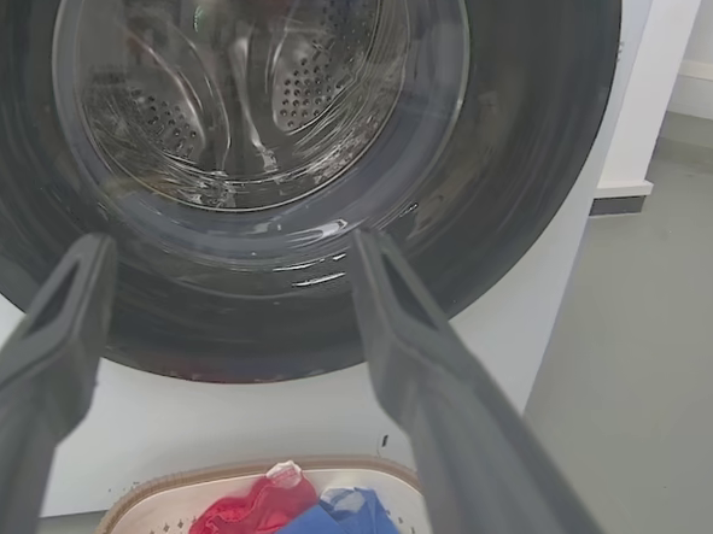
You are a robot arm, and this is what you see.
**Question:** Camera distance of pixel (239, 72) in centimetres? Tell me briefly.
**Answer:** From where the picture was taken, pixel (239, 72) is about 45.2 centimetres away.

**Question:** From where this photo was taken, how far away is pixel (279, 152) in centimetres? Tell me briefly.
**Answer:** The distance between the lens and pixel (279, 152) is 50.2 centimetres.

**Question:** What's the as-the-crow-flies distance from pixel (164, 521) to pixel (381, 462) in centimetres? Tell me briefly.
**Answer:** Pixel (381, 462) lies at a distance from pixel (164, 521) of about 20.3 centimetres.

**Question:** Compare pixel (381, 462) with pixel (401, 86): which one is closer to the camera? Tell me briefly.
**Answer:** For pixel (381, 462) versus pixel (401, 86), closer to the camera is pixel (401, 86).

